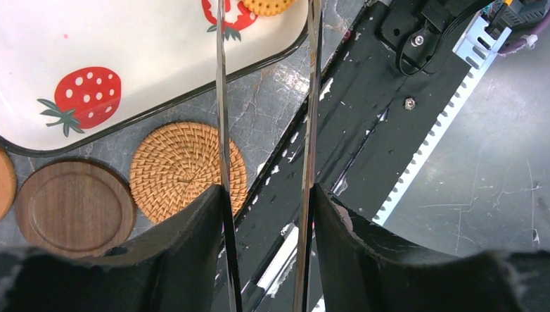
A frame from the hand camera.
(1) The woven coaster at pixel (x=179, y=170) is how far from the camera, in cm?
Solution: 25.3 cm
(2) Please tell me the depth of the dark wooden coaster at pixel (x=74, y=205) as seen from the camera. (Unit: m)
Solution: 0.244 m
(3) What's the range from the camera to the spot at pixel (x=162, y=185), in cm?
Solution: 25.4 cm
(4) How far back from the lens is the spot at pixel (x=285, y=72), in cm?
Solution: 26.0 cm
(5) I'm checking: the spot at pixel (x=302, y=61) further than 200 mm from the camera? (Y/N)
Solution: Y
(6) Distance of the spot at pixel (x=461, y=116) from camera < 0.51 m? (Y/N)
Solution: Y
